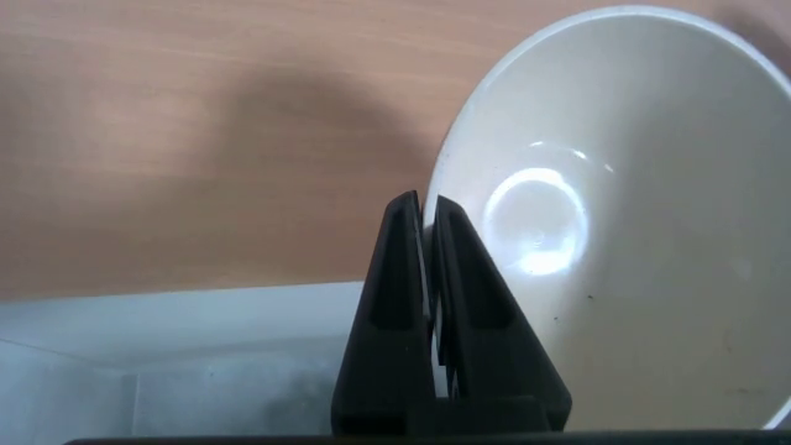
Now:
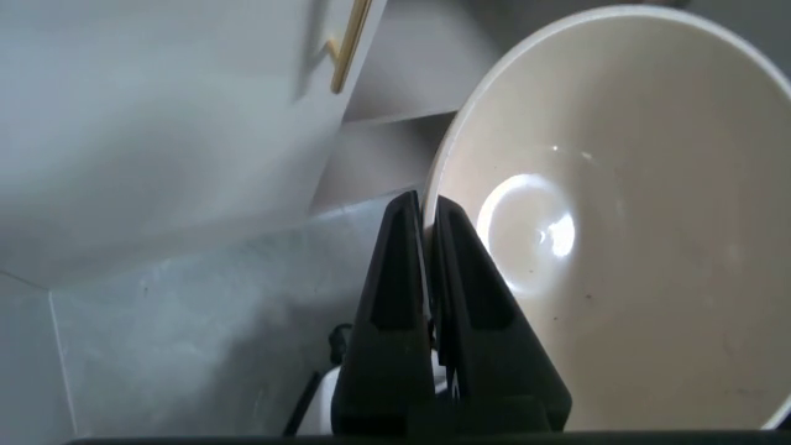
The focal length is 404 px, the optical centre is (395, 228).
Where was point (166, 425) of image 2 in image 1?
out of view
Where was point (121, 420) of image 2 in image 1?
out of view
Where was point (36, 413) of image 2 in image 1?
out of view
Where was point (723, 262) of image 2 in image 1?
out of view
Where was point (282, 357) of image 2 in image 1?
out of view
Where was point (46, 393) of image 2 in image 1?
out of view
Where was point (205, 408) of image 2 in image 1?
out of view
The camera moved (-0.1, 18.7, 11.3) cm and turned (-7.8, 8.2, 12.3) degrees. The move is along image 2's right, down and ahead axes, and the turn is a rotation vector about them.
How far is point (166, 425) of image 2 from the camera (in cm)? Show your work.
Same point in image 1: out of view, so can't triangulate
Depth ≈ 68.1 cm
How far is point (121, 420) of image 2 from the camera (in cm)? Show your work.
Same point in image 1: out of view, so can't triangulate
Depth ≈ 65.9 cm
